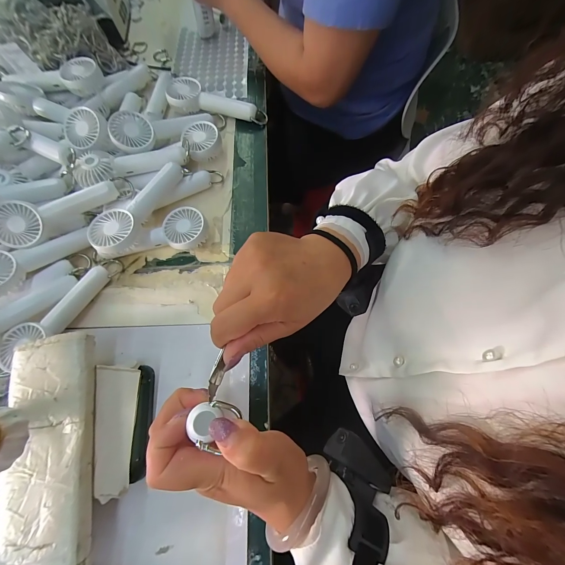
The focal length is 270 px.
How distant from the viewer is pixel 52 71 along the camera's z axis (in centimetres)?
41.1

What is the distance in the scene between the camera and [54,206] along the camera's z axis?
337 millimetres

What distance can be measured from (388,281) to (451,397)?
0.10 meters

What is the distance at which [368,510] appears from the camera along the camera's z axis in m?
0.22

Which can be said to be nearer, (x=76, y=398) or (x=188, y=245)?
(x=76, y=398)

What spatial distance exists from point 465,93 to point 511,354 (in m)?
1.78

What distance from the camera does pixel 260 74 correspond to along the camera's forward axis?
1.566ft

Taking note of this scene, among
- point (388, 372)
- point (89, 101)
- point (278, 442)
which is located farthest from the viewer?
point (89, 101)

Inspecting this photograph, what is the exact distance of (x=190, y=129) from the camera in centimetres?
40.4

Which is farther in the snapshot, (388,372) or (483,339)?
(388,372)

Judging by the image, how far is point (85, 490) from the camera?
9.95 inches

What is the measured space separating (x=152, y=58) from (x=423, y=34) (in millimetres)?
473

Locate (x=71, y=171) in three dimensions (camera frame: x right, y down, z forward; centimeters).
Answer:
(-27.8, -14.7, 36.0)

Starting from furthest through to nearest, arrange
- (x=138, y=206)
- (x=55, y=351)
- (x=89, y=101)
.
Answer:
(x=89, y=101) > (x=138, y=206) > (x=55, y=351)

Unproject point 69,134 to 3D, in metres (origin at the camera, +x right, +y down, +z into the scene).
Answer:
(-0.292, -0.202, 0.373)

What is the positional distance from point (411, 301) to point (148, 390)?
0.970 ft

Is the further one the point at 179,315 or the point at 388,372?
the point at 179,315

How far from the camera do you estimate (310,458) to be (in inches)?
9.72

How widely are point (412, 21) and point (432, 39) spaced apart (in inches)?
5.25

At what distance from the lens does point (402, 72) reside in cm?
47.9

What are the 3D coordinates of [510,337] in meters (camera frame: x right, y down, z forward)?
(0.141, 0.034, 0.168)

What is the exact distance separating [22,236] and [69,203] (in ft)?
0.22

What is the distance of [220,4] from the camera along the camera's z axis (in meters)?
0.43
